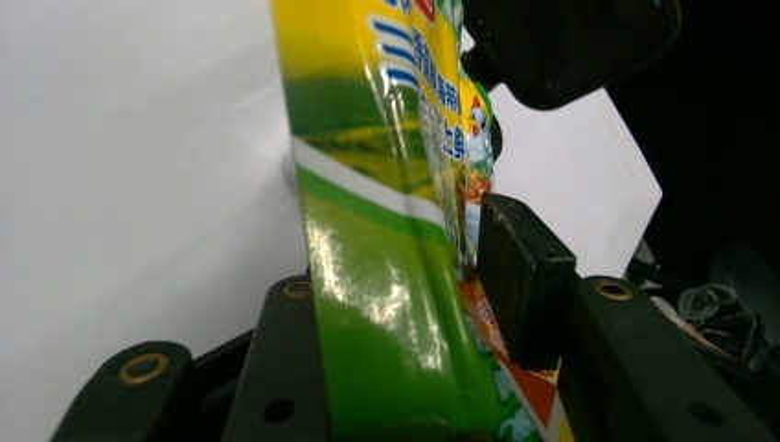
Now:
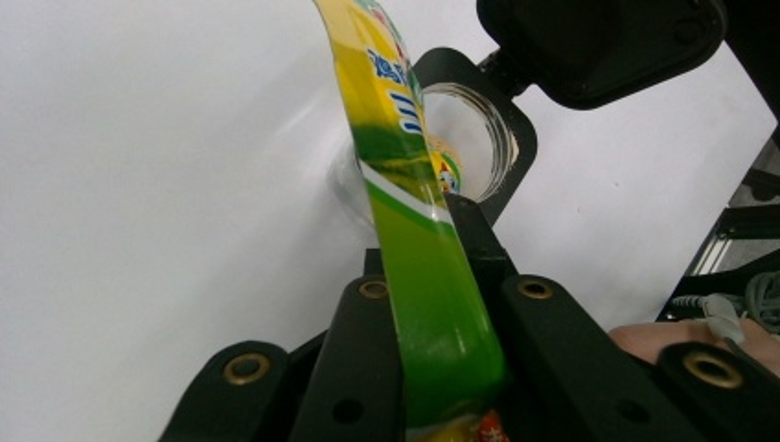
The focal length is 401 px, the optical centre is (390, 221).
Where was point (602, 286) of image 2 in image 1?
hidden
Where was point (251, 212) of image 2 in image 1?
[187, 184]
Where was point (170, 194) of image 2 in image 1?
[89, 145]
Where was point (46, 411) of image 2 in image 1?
out of view
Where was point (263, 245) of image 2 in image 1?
[197, 223]
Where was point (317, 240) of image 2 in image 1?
[260, 227]
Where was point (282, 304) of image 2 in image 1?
[209, 295]
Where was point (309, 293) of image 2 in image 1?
[244, 286]
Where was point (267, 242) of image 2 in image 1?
[202, 220]
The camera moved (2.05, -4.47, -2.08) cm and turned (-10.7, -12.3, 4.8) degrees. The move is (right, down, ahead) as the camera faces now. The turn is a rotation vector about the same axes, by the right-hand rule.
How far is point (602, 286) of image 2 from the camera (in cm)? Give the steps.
Match in image 1: hidden, so can't triangulate
Depth: about 31.0 cm
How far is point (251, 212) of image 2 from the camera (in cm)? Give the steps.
Match in image 1: (187, 184)
Lens distortion: small
Without the rotation = (187, 184) rotated by (10.7, 12.3, -4.8) degrees = (276, 125)
Disparity in y = 125 - 212 = -87 px
Pixels from centre = 125 - 221 = -96 px
Depth = (focal length * move down - pixels from centre * move ahead) / disparity = (401 * (-4.47) - (-96) * (-2.08)) / (-87) = (-1792.47 - 199.68) / (-87) = -1992.15 / (-87) = 22.9 cm
